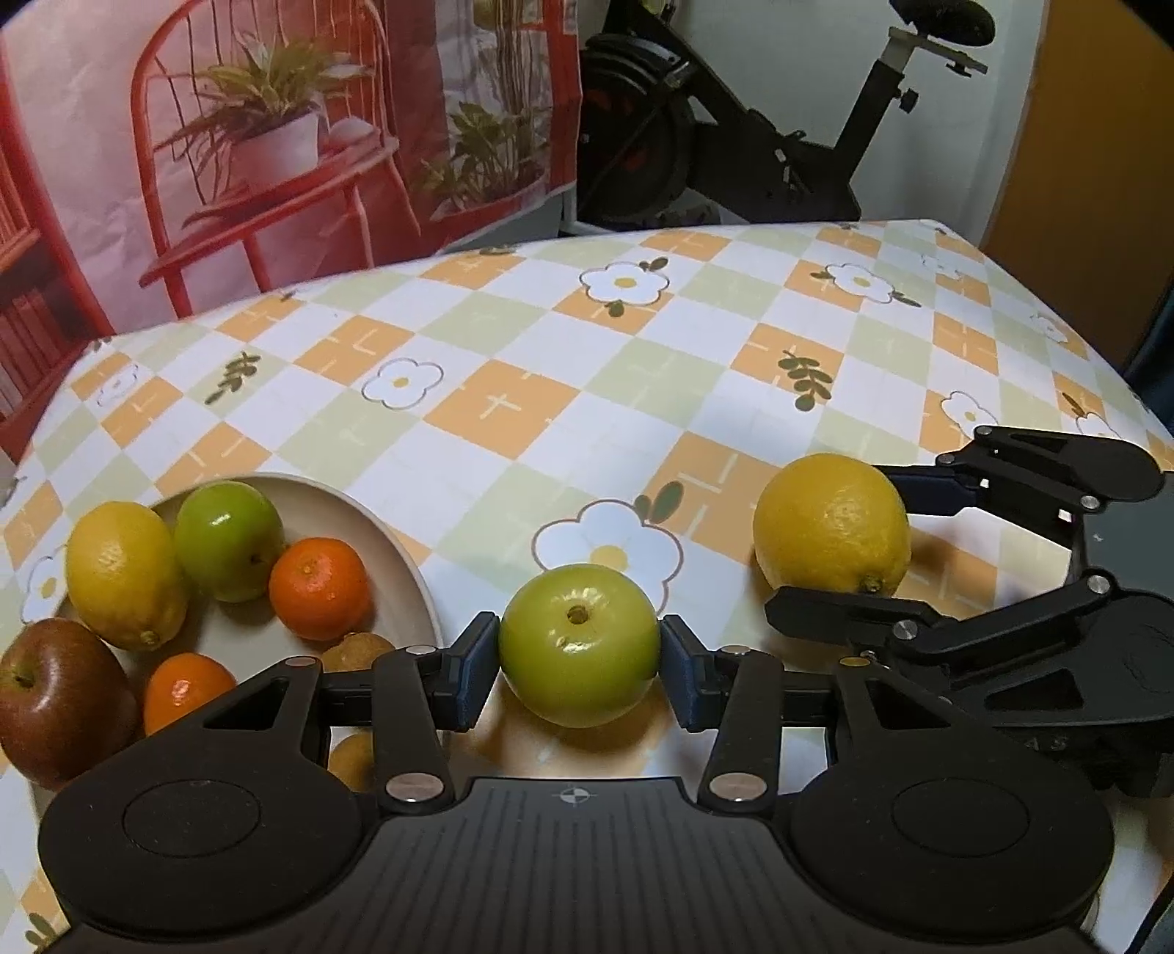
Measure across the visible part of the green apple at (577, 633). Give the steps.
Physical span ≈ 4.5 cm
Opposite edges: (570, 563), (588, 728)
Apparent span = √((588 - 570)² + (728 - 563)²) = 166 px
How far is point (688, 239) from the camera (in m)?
0.378
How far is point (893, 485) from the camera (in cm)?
18.2
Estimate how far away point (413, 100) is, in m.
0.691
